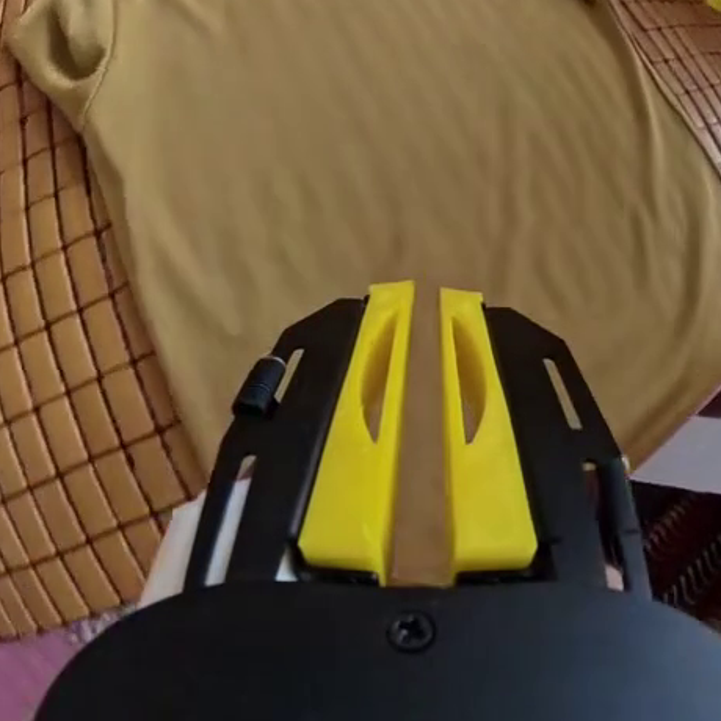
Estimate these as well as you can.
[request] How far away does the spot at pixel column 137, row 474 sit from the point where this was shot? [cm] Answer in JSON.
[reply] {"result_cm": 26.6}
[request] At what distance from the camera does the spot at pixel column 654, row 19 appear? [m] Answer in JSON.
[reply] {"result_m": 0.333}
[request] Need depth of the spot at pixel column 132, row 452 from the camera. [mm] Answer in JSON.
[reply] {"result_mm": 266}
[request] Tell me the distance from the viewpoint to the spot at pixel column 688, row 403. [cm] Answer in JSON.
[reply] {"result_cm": 30.4}
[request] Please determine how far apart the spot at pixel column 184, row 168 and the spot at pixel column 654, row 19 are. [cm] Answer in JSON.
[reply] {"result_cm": 53.1}
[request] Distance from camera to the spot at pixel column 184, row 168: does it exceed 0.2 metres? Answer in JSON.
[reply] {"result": true}
